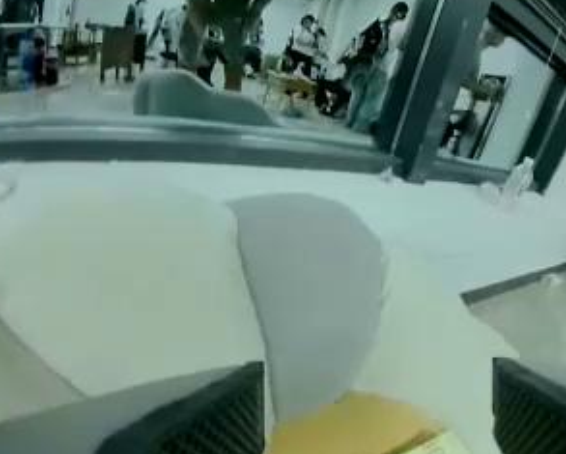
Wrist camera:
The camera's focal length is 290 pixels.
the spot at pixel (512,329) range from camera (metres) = 0.805
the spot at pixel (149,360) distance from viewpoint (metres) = 0.238
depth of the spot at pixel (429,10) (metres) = 0.665
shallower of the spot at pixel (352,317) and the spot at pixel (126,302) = spot at pixel (126,302)
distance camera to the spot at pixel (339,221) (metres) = 0.402
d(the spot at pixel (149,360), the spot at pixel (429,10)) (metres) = 1.011
